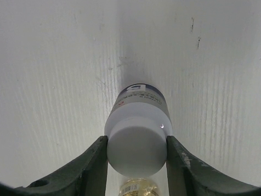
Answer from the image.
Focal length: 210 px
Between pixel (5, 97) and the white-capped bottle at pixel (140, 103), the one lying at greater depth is pixel (5, 97).
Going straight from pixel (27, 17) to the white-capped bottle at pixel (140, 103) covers 5.3 inches.
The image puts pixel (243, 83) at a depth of 7.8 inches.
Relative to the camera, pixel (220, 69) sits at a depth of 7.7 inches.
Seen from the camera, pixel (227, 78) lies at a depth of 7.8 inches.
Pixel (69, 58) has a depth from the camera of 8.1 inches.
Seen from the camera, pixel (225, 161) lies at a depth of 8.8 inches.
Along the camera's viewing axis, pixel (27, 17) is 7.8 inches out.
